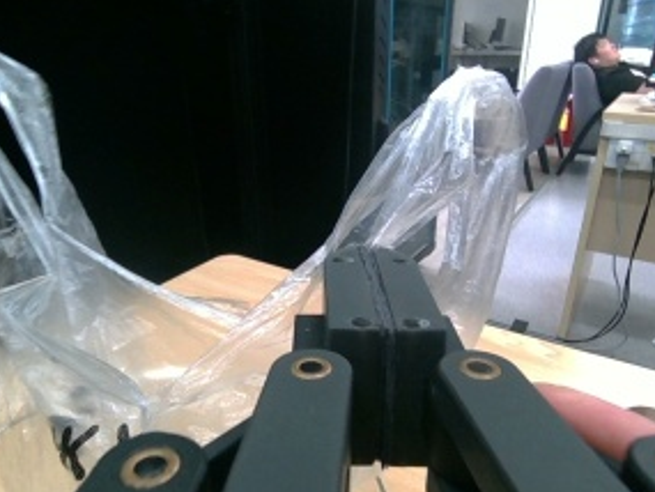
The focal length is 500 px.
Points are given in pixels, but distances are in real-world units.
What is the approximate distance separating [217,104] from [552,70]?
2615 millimetres

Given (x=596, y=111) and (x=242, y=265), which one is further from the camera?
(x=596, y=111)

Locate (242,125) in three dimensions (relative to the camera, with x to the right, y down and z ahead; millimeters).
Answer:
(-240, -341, 1419)

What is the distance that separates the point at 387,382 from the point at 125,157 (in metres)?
1.335

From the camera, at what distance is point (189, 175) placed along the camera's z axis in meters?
1.480

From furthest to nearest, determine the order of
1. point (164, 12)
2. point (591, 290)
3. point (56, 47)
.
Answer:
1. point (591, 290)
2. point (164, 12)
3. point (56, 47)

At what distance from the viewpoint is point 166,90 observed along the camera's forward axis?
1.353 meters

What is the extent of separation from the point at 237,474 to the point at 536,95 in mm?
3534

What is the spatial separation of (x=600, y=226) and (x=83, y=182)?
4.686ft

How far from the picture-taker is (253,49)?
135.9 cm

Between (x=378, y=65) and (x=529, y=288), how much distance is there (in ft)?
3.583

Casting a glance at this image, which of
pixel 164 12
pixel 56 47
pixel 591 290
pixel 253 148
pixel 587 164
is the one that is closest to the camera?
pixel 56 47

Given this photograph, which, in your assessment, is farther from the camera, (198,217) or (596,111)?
(596,111)

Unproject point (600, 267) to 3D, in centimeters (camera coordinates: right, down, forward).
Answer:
(99.4, 8.0, 181.2)

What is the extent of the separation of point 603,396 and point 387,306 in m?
0.438

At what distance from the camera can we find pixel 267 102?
144.2cm

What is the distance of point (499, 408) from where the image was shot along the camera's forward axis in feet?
0.206

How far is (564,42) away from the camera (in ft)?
12.579

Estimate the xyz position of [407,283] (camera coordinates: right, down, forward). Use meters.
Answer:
(0.015, 0.007, 0.096)

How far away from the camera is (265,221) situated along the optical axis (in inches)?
61.27

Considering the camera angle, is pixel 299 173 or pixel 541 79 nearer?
pixel 299 173

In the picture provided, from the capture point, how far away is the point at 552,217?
2.659 metres

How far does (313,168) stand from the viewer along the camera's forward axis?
1.472 metres
